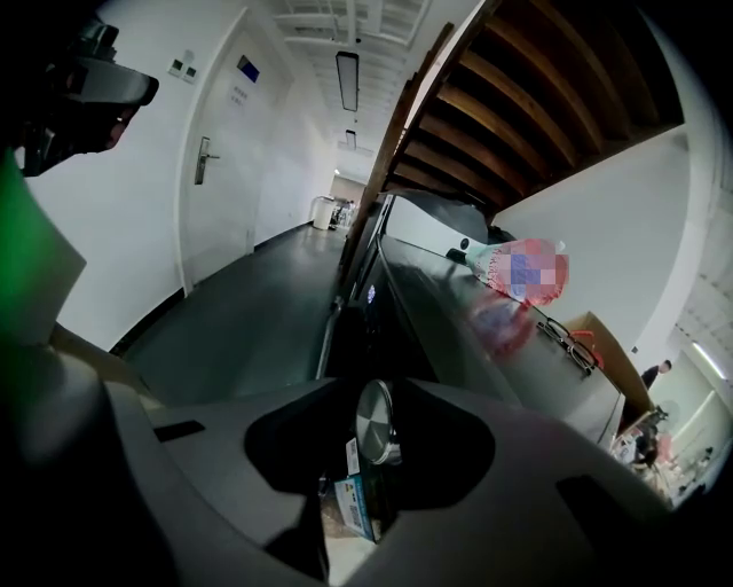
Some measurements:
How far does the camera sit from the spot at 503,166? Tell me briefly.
Somewhere near 106 cm.

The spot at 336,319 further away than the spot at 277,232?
No

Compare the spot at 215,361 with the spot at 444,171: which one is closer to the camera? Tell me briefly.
The spot at 215,361 is in front.

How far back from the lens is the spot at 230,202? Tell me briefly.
Approximately 125 cm.

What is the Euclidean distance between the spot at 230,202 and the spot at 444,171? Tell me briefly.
The distance is about 198 cm.

